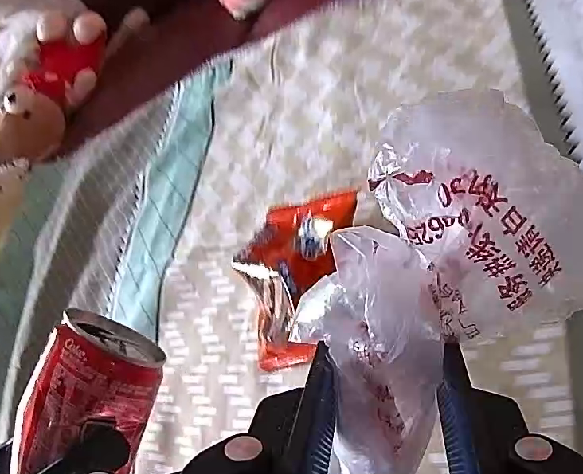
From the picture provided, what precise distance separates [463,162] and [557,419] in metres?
0.139

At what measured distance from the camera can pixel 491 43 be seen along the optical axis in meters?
0.294

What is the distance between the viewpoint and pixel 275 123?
392mm

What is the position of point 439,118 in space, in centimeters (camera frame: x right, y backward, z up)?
(3.4, -10.7, 2.8)

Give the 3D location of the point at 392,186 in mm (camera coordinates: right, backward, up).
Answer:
(23, -109, 11)

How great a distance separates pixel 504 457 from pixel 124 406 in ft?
0.556

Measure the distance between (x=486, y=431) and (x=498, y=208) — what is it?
0.047 meters

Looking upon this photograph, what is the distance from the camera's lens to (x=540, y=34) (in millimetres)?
272

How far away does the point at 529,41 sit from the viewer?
0.275 meters

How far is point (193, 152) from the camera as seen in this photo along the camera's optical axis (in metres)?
0.447

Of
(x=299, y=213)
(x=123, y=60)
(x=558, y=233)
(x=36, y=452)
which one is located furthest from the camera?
(x=123, y=60)

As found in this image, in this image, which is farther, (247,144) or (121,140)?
(121,140)

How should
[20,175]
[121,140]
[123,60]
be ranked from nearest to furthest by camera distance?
[121,140] < [20,175] < [123,60]

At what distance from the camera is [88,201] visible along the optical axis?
1.726ft

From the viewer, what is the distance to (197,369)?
31.3 cm

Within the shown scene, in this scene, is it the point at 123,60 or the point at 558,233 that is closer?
the point at 558,233

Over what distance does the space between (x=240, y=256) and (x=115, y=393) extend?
0.355 feet

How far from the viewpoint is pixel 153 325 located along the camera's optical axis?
0.361m

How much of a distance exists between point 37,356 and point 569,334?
47.9 cm

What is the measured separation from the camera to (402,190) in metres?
0.107

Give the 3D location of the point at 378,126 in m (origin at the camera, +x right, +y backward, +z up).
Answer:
(0.057, -0.317, 0.074)

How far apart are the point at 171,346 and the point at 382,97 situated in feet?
0.755

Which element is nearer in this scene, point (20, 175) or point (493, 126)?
point (493, 126)
